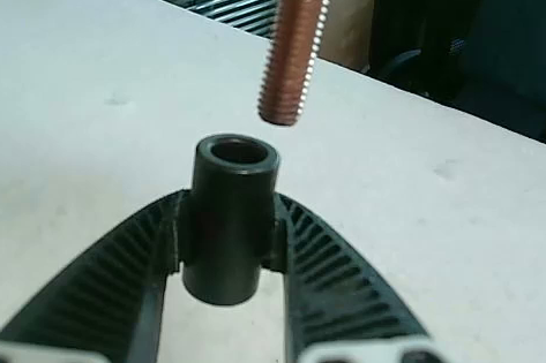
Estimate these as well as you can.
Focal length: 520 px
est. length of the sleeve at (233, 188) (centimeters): 4.3
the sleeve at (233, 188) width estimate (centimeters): 2.3
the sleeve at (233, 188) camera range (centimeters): 11.8
